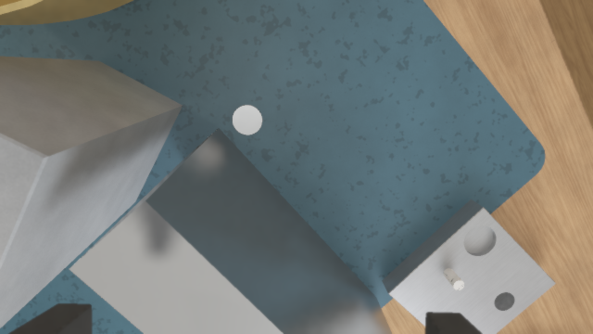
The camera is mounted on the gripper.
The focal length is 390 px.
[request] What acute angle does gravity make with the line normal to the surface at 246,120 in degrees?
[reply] 0
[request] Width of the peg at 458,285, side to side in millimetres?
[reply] 8
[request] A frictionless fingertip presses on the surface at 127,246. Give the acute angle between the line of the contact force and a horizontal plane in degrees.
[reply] 90
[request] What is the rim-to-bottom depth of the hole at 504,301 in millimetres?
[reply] 12
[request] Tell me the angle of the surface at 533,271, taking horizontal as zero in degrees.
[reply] 0
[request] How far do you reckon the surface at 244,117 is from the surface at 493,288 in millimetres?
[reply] 239
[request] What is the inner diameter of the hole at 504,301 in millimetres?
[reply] 17
